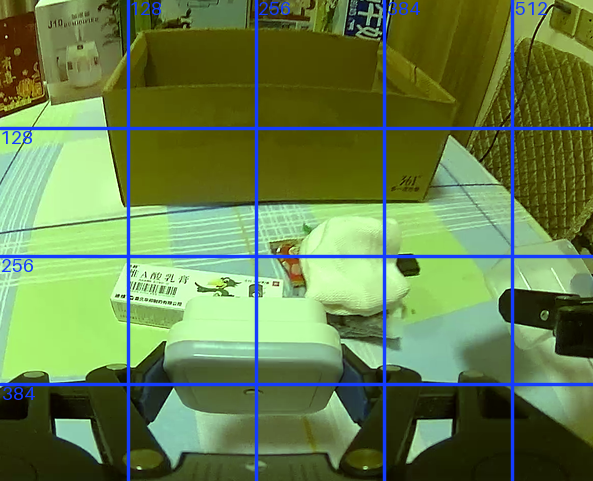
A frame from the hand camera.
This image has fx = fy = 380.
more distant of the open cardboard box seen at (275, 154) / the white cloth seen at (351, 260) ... the open cardboard box
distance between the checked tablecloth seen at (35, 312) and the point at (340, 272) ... 9.7 inches
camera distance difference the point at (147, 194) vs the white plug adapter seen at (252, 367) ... 9.4 inches
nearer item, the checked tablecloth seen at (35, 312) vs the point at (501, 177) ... the checked tablecloth seen at (35, 312)
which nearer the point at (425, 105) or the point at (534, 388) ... the point at (534, 388)
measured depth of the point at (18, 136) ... 17.3 inches
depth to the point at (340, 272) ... 10.5 inches
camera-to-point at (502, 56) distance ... 35.0 inches
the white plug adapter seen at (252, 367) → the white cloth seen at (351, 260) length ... 6.7 inches
